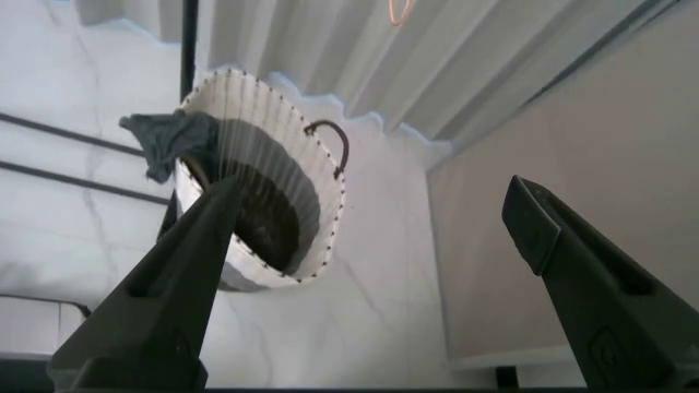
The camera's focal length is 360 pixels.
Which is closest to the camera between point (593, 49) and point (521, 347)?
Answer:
point (521, 347)
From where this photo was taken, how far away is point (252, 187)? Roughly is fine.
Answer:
1.1 m
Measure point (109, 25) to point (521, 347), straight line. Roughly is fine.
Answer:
1.7 m
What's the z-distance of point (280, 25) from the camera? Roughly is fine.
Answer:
1.2 m
